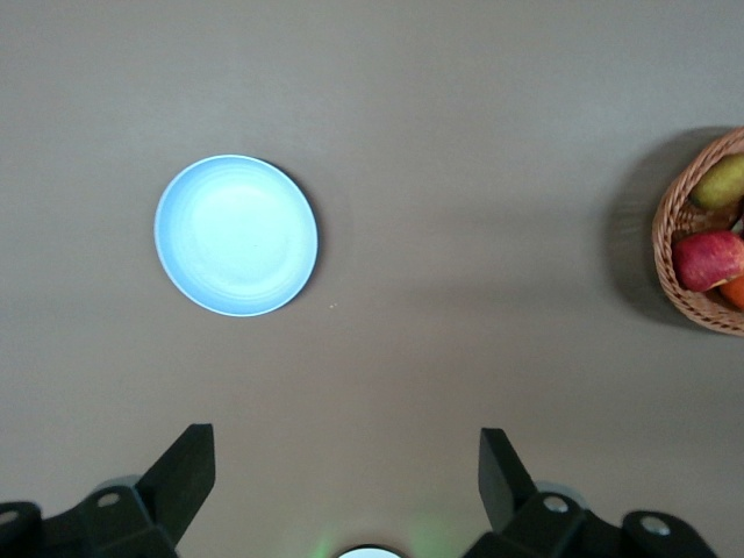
Find the gripper displacement, left-right and up-down in the camera view, that aligns it with the light blue plate near column 236, row 229. [cm]
The in-plane displacement between the gripper axis and the light blue plate near column 236, row 229 amounts to 16.4cm left and 9.5cm up.
After going 31cm forward, am I still short of the light blue plate near column 236, row 229? (yes/no)
yes
